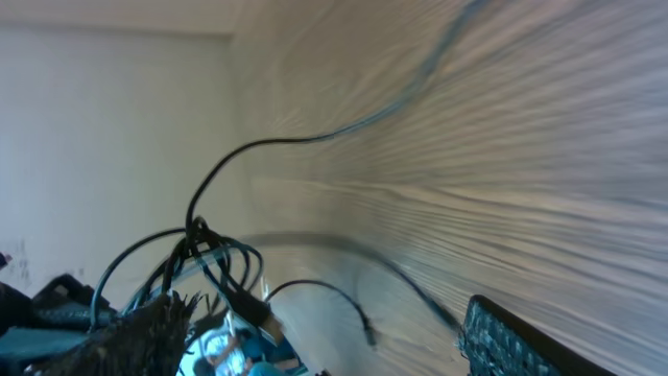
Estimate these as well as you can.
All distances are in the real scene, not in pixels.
[request] how far away is the spot at pixel 264,212 from the spot at pixel 624,28
No need to be exact.
[reply] 762 mm
[request] Distance of the spot at pixel 264,212 from the lens? No need to be exact.
[reply] 842 mm
[request] Between the spot at pixel 430,127 and the spot at pixel 389,134, what's the distance? No need to be exact.
[reply] 56 mm
[request] Need depth of the spot at pixel 142,181 from the camera. No need to be exact.
[reply] 870 mm
[request] Distance of the spot at pixel 389,134 from the lens? No need to be exact.
[reply] 329 mm
[request] Distance, the spot at pixel 266,154 to the spot at pixel 294,131? No need to be exact.
[reply] 202 mm
[request] Has the spot at pixel 624,28 got more than 110 mm of space between it and the camera? (Y/N)
[reply] Y
[request] Estimate the camera's range to the spot at pixel 266,154. No need to be exact.
[reply] 745 mm
